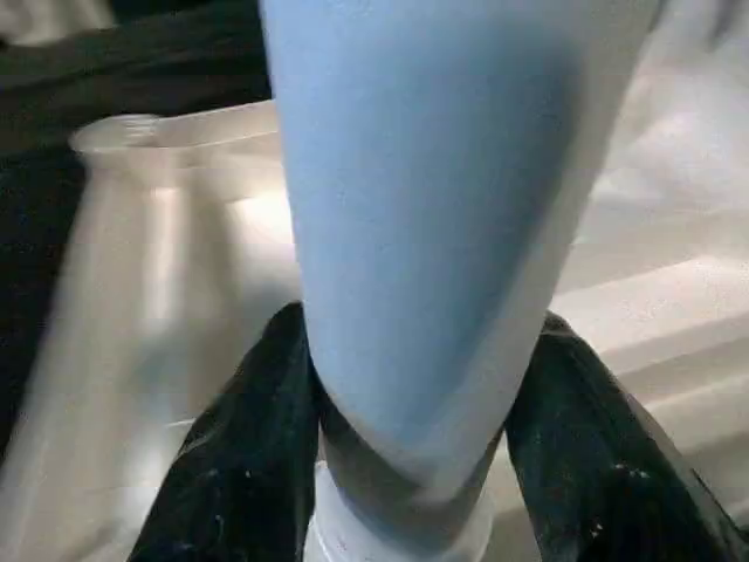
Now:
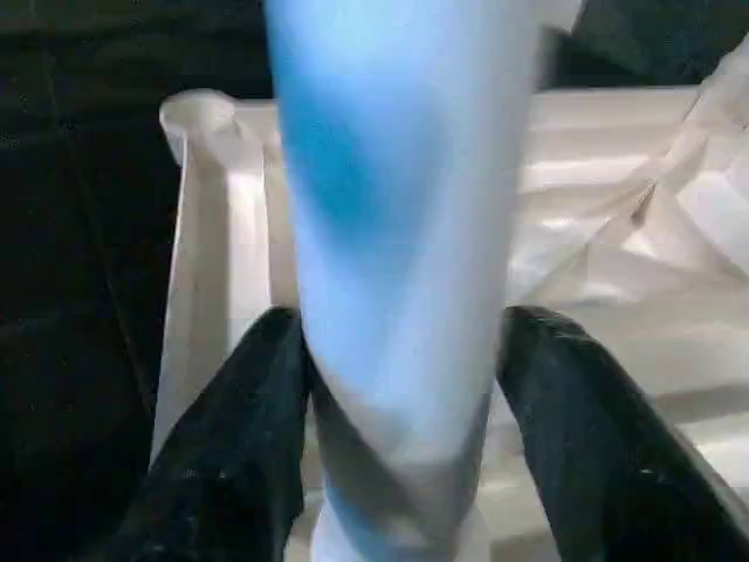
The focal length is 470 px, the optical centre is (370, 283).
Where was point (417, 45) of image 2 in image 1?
out of view
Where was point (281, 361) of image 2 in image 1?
on the gripper
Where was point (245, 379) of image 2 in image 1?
on the gripper
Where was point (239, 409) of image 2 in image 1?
on the gripper
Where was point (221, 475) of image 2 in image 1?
on the gripper
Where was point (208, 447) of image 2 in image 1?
on the gripper
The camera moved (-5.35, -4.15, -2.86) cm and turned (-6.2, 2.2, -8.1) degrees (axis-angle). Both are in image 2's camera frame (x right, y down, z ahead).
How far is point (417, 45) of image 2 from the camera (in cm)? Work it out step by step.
Match in image 1: out of view, so can't triangulate
Depth by eye ≈ 5.7 cm
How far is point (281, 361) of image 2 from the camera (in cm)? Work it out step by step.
Match in image 1: it moves with the camera, so can't triangulate
Depth by eye ≈ 8.0 cm
